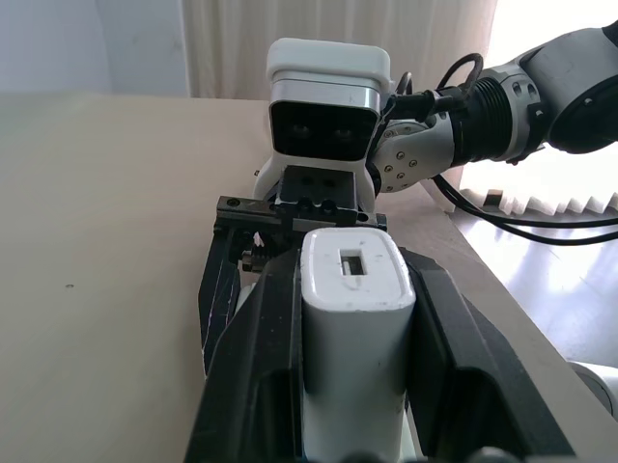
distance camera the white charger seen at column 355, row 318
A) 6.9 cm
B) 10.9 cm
A) 6.9 cm

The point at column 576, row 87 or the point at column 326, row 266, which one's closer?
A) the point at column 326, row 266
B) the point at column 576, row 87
A) the point at column 326, row 266

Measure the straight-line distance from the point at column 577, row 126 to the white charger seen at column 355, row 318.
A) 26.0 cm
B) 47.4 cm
A) 26.0 cm

